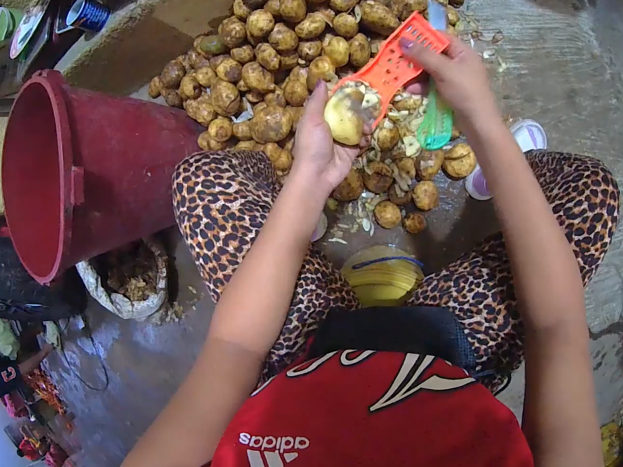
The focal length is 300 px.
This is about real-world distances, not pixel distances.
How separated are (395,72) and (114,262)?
1.041m

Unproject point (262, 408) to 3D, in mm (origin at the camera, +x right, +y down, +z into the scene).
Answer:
(-39, 147, 216)

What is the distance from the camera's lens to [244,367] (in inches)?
11.49

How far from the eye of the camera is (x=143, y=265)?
849 mm

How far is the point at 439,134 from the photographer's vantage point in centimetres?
25.2

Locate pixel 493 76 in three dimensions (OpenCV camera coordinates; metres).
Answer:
(0.456, -0.386, 0.559)

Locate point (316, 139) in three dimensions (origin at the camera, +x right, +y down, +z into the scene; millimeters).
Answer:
(6, -98, 302)

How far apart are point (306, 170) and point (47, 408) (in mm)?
3136

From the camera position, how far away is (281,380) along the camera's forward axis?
9.73 inches

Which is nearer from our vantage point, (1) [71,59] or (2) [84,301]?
(1) [71,59]

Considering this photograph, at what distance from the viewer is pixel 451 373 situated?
0.222m

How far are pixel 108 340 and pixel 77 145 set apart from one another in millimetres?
1196

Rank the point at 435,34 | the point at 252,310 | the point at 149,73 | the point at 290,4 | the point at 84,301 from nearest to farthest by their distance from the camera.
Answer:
the point at 435,34 < the point at 252,310 < the point at 290,4 < the point at 149,73 < the point at 84,301

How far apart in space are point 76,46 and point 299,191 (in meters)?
0.771

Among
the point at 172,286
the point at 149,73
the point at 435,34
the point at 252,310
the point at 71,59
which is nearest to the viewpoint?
the point at 435,34

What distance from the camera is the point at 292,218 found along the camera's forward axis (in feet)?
1.033

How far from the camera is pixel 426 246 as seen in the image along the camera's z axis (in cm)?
73.3

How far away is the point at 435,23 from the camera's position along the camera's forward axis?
242mm

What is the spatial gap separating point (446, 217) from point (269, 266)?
562mm

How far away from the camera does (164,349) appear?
1.071 metres

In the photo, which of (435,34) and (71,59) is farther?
(71,59)

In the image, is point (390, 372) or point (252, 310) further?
point (252, 310)

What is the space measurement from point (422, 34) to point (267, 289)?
312mm
